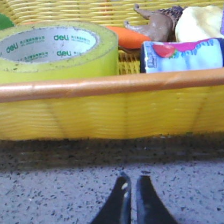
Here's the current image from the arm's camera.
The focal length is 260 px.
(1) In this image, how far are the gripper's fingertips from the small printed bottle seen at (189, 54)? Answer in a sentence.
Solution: Measured at the fingertips, my distance to the small printed bottle seen at (189, 54) is 13.2 centimetres.
